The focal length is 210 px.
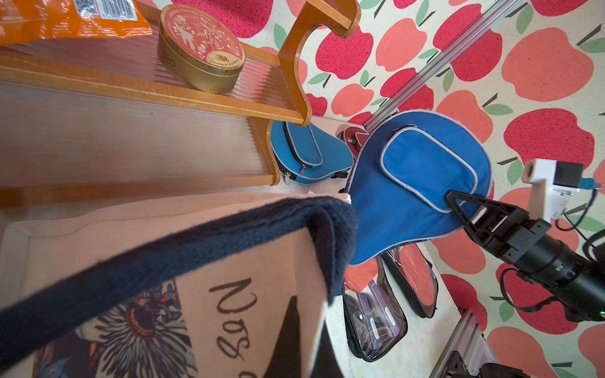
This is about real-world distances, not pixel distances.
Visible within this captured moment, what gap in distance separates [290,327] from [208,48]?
0.941ft

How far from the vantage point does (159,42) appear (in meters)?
0.238

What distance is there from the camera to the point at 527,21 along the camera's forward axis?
1.862 ft

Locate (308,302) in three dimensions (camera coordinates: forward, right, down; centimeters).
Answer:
(8.2, 0.4, 4.3)

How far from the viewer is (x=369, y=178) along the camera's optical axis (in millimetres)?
346

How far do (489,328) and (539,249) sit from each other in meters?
0.637

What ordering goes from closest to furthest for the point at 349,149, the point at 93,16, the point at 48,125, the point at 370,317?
the point at 93,16, the point at 48,125, the point at 370,317, the point at 349,149

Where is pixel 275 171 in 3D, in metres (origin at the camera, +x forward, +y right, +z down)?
(0.435, -0.048, -0.027)

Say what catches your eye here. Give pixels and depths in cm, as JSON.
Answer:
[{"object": "blue paddle case", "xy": [419, 183], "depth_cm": 32.9}]

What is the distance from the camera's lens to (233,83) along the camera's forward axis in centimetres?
28.3

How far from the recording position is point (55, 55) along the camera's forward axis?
18.6 centimetres

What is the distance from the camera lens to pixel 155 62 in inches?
9.64

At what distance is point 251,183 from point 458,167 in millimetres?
347

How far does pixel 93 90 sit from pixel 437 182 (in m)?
0.432

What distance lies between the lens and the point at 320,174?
519mm

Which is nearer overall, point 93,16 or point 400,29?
point 93,16

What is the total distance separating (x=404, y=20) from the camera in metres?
0.550

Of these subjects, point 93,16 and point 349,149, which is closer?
point 93,16
